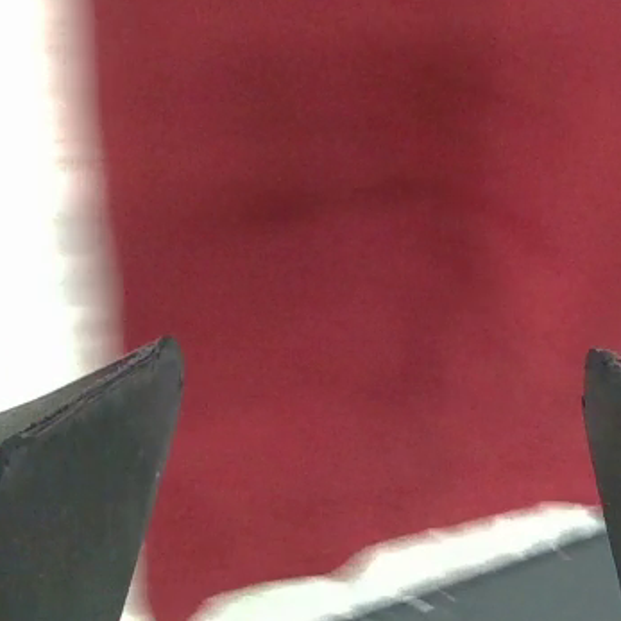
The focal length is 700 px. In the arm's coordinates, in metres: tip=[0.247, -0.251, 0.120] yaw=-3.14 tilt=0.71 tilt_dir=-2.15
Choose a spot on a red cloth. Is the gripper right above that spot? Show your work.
Red cloth: pixel (383, 59)
Where the gripper would land: (260, 244)
Gap right in the image ≈ 0.045 m
Gap up in the image ≈ 0.061 m
Image right, in the arm's axes = (cos(yaw), sin(yaw)) = (cos(-3.14), sin(-3.14)) = (-1.000, -0.002)
Image up, in the arm's axes = (-sin(yaw), cos(yaw)) = (0.002, -1.000)
Move = gap right × image right + gap up × image up = 0.045 × (-1.000, -0.002) + 0.061 × (0.002, -1.000) = (-0.045, -0.061) m
Target = tip + move = (0.247, -0.251) + (-0.045, -0.061) = (0.202, -0.312) m
Length of the move = √((-0.045)² + (-0.061)²) = 0.076 m
Lined up (within 0.02 m)? 0.076 ≥ 0.02, so no
